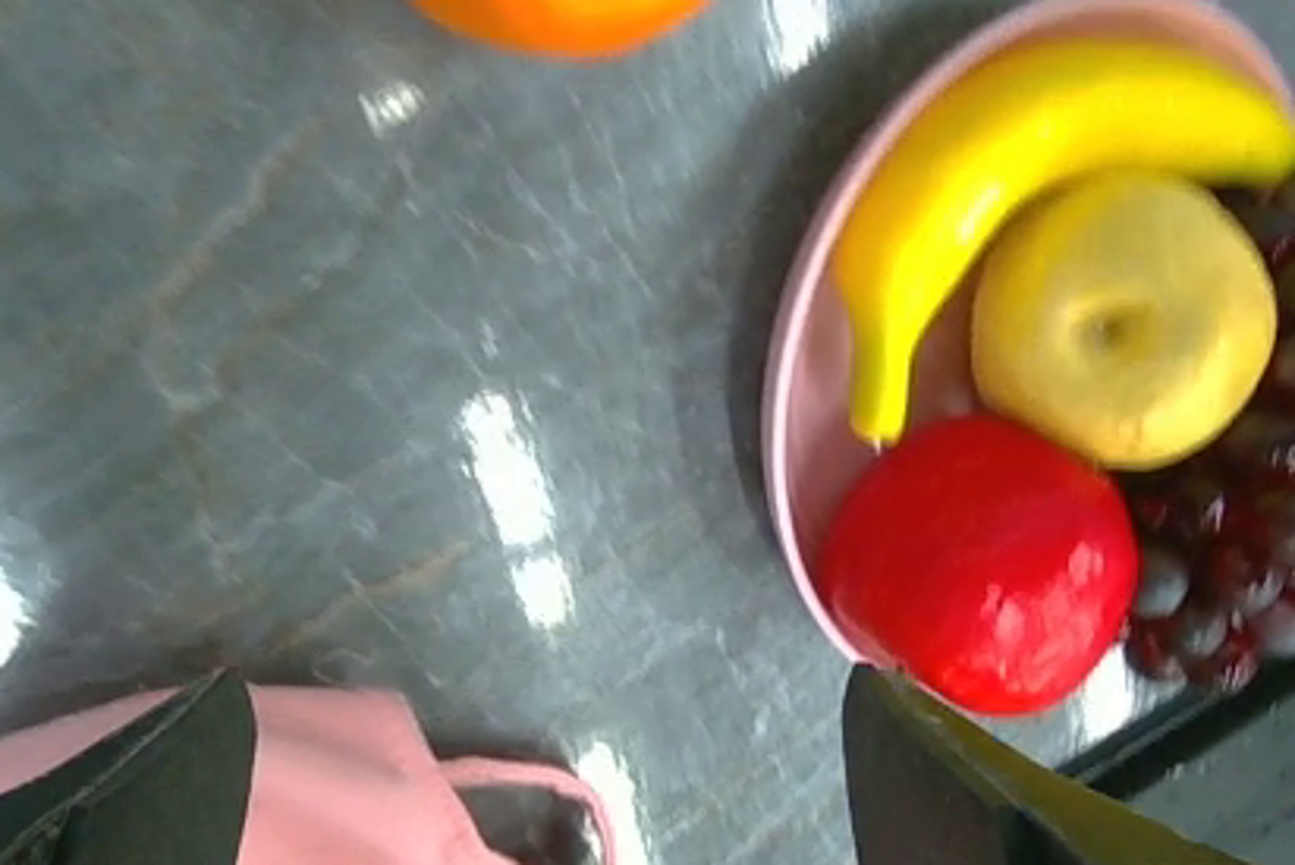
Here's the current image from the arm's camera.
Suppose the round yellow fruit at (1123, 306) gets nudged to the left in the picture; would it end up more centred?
yes
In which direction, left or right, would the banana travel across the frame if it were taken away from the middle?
right
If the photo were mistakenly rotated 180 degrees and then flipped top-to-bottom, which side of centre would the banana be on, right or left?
left
